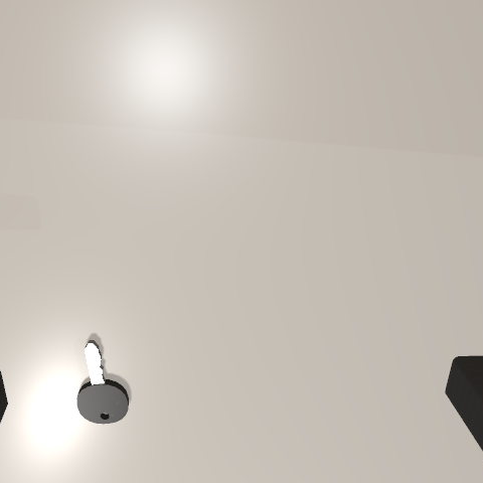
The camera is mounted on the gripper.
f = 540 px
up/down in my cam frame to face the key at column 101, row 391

Down

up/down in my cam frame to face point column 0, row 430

Down

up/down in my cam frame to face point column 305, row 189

Up

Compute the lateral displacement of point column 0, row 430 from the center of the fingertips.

Left 9.2 centimeters

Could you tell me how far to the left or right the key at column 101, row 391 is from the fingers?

Left 4.5 centimeters

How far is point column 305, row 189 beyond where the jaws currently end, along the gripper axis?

7.6 centimeters

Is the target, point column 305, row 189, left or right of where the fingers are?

Right

